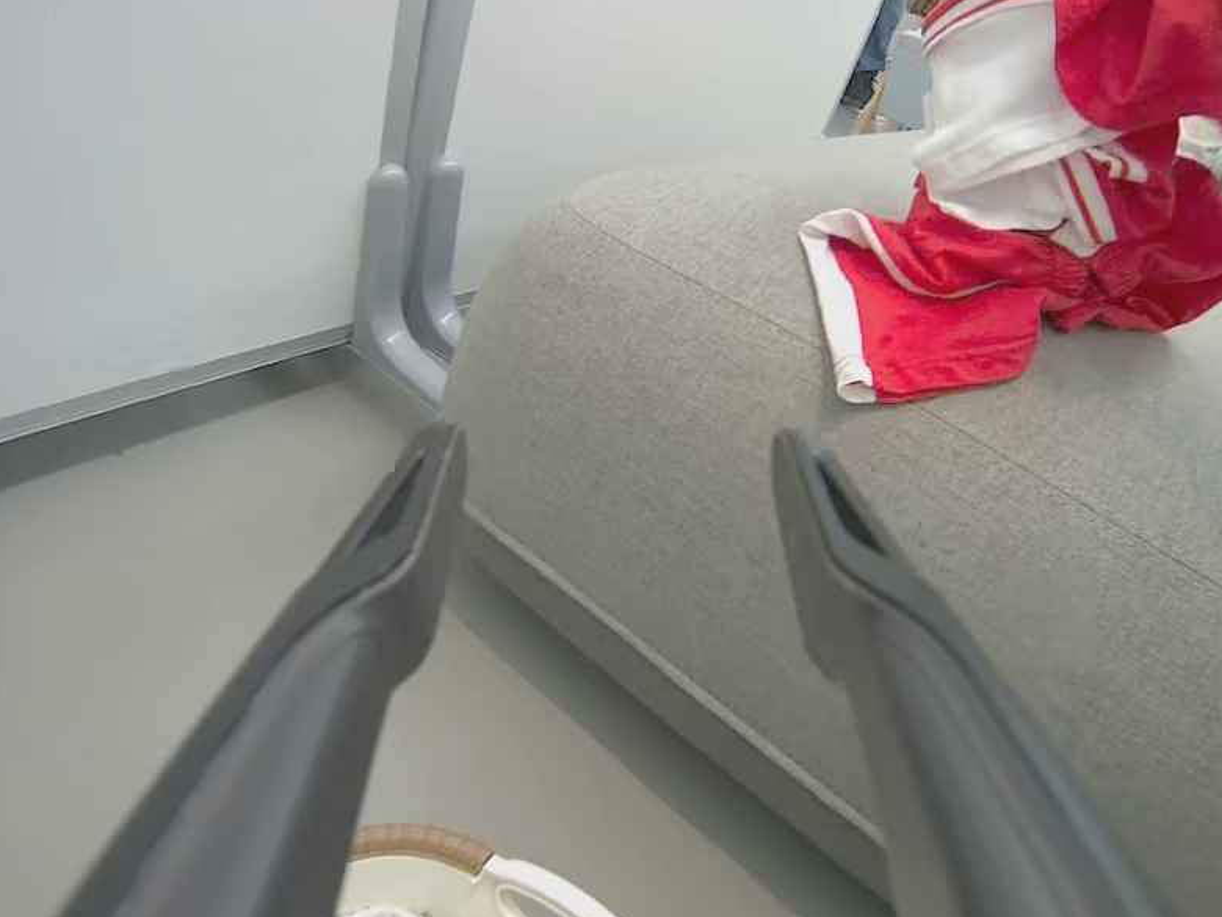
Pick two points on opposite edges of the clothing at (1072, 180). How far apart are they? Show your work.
Real size ≈ 22.1 cm
Endpoints: (934, 10), (1186, 320)
Size in pixels = √((1186 − 934)² + (320 − 10)²) = 400 px
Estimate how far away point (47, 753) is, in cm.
41.9
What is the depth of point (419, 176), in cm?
69.8
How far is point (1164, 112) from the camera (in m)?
0.328
